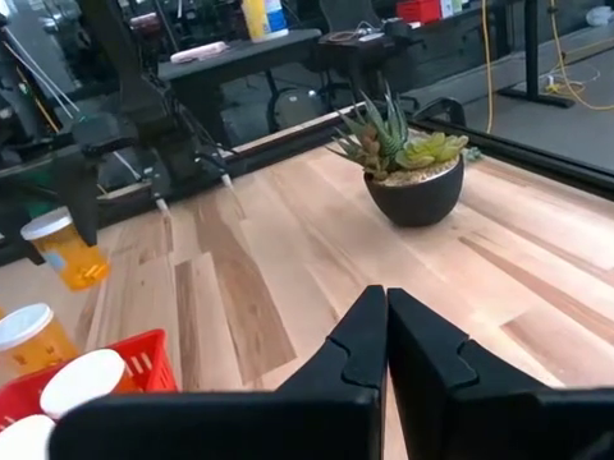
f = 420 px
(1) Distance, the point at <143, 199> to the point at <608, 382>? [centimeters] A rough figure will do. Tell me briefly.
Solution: The real-world distance between the point at <143, 199> and the point at <608, 382> is approximately 65 centimeters.
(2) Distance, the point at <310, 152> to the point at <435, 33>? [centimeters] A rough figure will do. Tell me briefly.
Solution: The real-world distance between the point at <310, 152> and the point at <435, 33> is approximately 205 centimeters.
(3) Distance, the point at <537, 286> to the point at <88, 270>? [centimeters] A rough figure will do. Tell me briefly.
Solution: The real-world distance between the point at <537, 286> and the point at <88, 270> is approximately 40 centimeters.
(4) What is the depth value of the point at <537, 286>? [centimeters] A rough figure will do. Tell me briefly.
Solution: Along the camera's viewing axis, the point at <537, 286> is 30 centimeters out.
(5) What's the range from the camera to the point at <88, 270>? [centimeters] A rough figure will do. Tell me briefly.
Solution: In camera coordinates, the point at <88, 270> has a depth of 42 centimeters.
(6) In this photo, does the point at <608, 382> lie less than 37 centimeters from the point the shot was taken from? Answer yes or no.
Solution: Yes.
